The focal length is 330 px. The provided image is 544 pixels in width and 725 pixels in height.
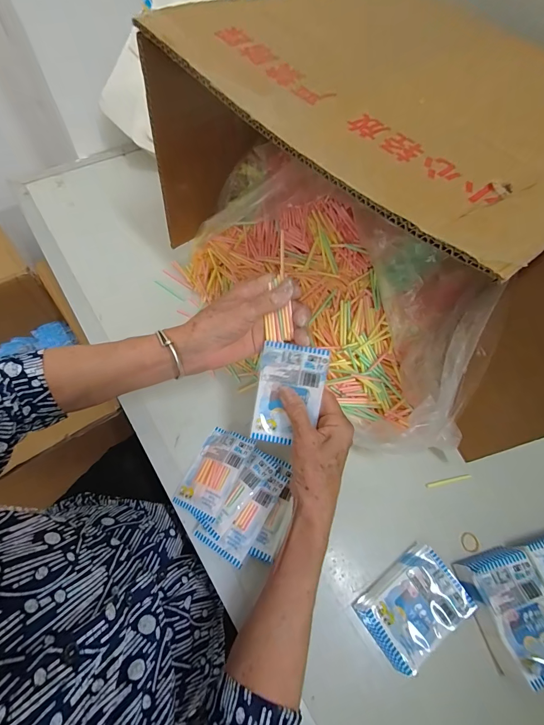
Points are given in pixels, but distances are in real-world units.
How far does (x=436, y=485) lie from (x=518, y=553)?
0.10 metres

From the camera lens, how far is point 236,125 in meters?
0.45

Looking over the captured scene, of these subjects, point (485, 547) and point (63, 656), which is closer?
point (63, 656)

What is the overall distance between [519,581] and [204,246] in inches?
22.98

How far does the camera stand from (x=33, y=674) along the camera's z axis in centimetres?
17.7

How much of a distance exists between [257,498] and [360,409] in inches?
6.88

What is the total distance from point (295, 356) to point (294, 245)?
0.772 feet

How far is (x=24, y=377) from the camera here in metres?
0.31

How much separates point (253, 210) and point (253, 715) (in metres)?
0.56

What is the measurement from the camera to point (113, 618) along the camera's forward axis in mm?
244

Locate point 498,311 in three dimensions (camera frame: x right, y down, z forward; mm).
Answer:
(211, -46, 319)

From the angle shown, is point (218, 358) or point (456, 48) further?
point (456, 48)

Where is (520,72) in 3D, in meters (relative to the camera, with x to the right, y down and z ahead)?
(0.279, -0.327, 0.400)

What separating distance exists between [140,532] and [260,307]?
316 mm

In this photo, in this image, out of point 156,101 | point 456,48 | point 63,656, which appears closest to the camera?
point 63,656

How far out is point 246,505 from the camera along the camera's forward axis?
1.175 ft

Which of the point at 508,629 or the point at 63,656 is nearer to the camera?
the point at 63,656

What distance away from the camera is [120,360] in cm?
31.3

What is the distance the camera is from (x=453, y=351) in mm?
344

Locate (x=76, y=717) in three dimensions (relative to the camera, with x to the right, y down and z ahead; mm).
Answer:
(-120, 219, 186)

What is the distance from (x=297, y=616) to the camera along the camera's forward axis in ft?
0.86

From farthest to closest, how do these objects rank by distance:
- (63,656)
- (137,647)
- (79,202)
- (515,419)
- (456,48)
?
(79,202) > (456,48) > (515,419) > (137,647) > (63,656)

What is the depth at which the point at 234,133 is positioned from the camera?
457mm
